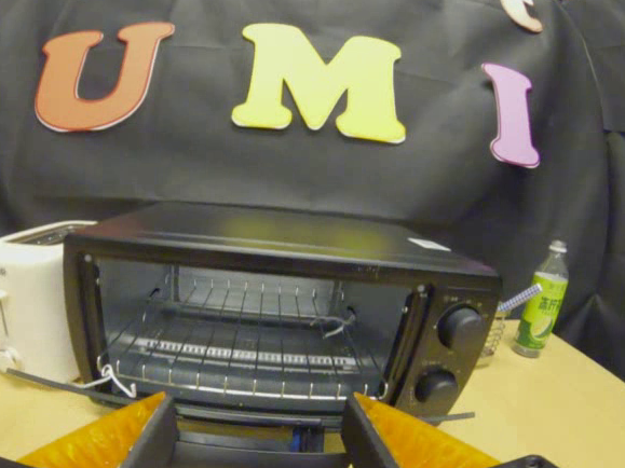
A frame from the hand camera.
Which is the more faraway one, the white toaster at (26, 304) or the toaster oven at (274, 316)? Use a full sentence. Of the white toaster at (26, 304) and the toaster oven at (274, 316), the camera is farther from the toaster oven.
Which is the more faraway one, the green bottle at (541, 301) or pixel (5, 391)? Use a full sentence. Of the green bottle at (541, 301) and pixel (5, 391), the camera is farther from the green bottle at (541, 301).
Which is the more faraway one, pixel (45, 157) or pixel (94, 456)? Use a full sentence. Of pixel (45, 157) and pixel (94, 456), the camera is farther from pixel (45, 157).
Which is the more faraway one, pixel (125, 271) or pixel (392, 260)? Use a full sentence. Of pixel (125, 271) and pixel (392, 260), the camera is farther from pixel (125, 271).
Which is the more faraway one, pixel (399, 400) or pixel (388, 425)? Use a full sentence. Of pixel (399, 400) and pixel (388, 425), the camera is farther from pixel (399, 400).
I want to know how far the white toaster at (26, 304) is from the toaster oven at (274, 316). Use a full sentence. The straight-line distance between the white toaster at (26, 304) and the toaster oven at (274, 316) is 28.1 centimeters.
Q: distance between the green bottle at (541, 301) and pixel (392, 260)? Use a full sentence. The distance from the green bottle at (541, 301) to pixel (392, 260) is 38.3 centimeters.
